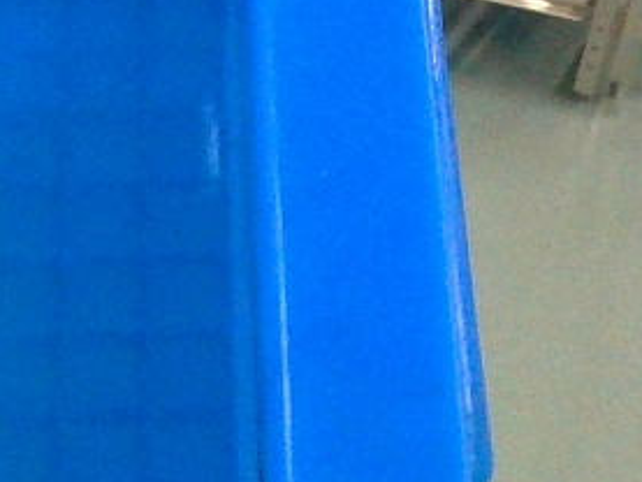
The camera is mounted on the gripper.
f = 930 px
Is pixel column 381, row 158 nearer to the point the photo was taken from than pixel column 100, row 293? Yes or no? Yes.
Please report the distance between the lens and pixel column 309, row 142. I'd say 81 millimetres.
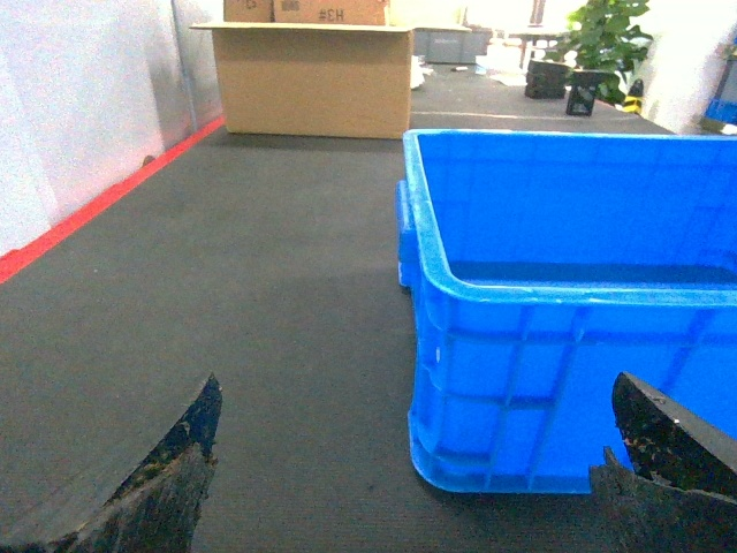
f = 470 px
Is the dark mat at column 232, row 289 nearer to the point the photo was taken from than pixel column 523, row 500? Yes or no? No.
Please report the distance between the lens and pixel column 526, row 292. I'd say 243 millimetres.
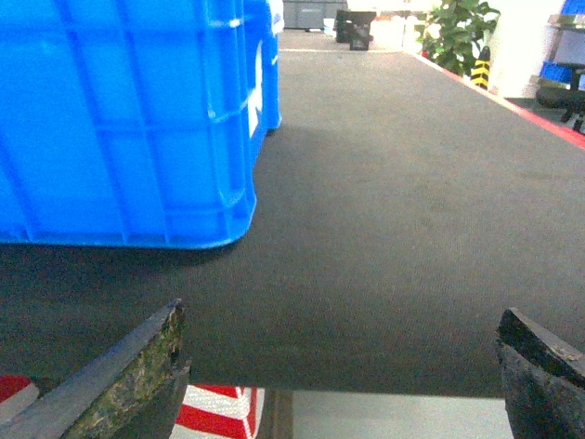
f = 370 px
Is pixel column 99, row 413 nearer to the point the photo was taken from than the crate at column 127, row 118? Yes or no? Yes.
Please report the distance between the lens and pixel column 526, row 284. I'd say 243 millimetres.
